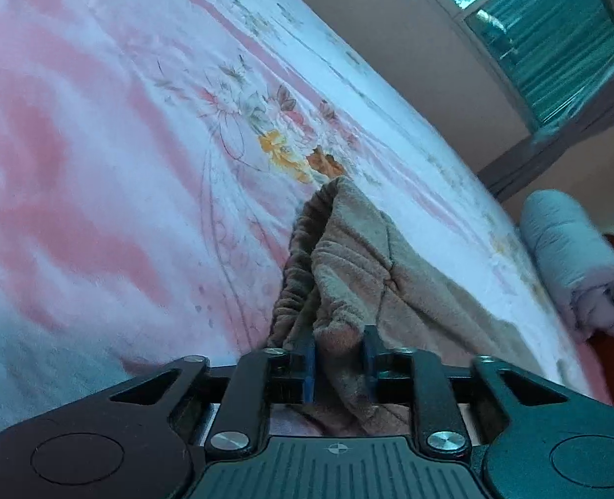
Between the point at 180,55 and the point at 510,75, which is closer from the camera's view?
the point at 180,55

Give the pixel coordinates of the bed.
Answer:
(92, 102)

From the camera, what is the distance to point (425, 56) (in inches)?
58.50

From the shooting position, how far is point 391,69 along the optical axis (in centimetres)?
153.8

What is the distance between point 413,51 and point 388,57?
124mm

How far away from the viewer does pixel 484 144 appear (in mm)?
1754

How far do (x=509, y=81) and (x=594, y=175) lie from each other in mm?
853

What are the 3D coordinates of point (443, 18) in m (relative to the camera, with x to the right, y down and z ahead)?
(0.623, -1.086, 1.367)

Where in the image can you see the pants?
(363, 260)

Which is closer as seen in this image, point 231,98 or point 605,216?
point 231,98

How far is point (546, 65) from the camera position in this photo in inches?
59.67

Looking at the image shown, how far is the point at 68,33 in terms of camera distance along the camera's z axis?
5.94 inches

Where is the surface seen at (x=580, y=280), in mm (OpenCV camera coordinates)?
(907, 105, 962)

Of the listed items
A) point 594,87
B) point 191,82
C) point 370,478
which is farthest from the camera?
point 594,87

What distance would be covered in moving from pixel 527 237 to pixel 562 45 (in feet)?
3.925

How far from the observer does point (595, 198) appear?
1633mm

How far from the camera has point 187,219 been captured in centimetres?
15.8

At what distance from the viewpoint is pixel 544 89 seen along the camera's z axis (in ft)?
5.220

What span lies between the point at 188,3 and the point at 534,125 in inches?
78.63

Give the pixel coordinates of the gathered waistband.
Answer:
(297, 260)
